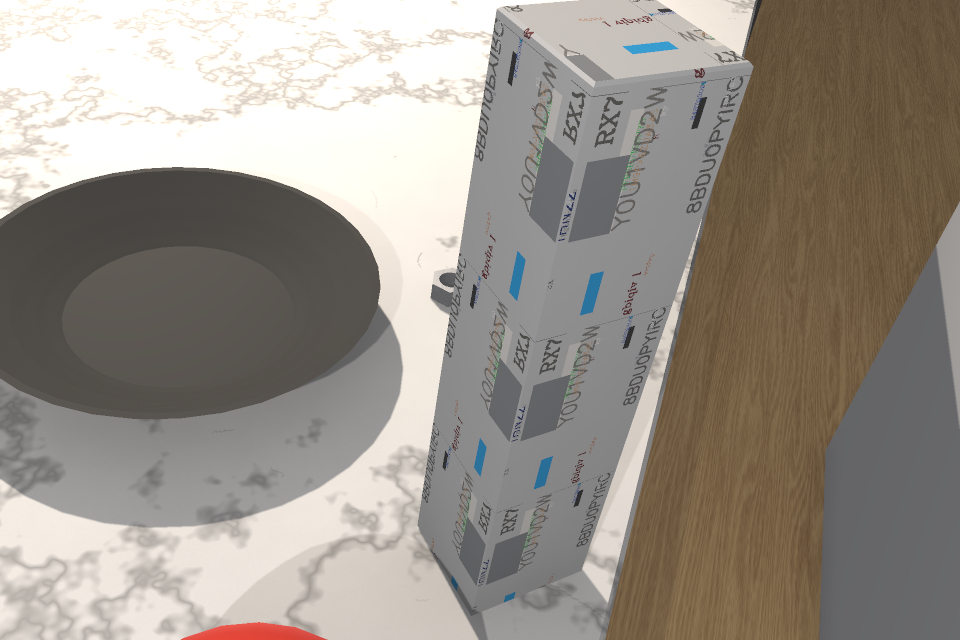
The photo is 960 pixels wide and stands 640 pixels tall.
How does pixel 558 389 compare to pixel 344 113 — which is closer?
pixel 558 389

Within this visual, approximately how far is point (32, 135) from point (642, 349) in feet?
1.20

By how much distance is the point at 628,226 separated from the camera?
0.722 feet

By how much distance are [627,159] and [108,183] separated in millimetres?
292

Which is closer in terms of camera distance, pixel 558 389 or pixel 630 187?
pixel 630 187

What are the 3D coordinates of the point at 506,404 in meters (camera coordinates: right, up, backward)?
(0.007, -0.022, -0.250)

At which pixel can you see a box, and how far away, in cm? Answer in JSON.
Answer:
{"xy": [566, 276], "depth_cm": 22.0}

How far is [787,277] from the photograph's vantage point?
1646 mm

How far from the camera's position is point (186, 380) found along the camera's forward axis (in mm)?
360

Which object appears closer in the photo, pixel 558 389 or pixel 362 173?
pixel 558 389

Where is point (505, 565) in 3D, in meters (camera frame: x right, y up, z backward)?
(0.008, -0.075, -0.293)

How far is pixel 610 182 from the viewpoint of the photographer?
8.17 inches

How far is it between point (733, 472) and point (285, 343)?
3.274 feet

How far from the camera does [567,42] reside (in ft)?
0.66

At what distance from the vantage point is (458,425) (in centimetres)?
27.9

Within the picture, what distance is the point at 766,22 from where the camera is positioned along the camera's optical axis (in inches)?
101.84

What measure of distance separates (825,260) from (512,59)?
1.61 m

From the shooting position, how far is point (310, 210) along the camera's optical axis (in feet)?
1.41
